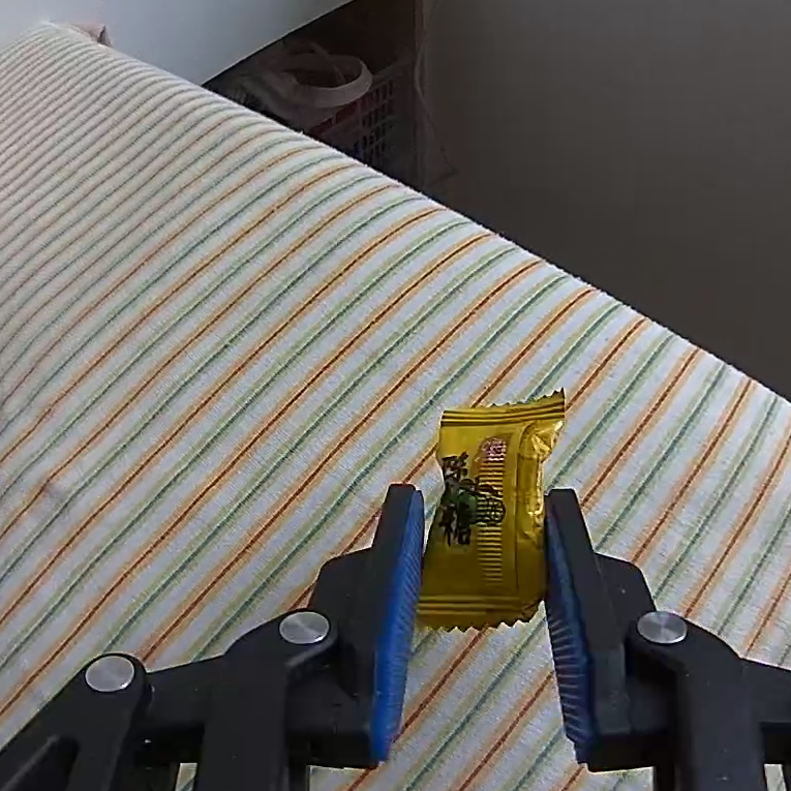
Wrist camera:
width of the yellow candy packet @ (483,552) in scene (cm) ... 1.8
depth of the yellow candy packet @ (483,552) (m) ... 0.107
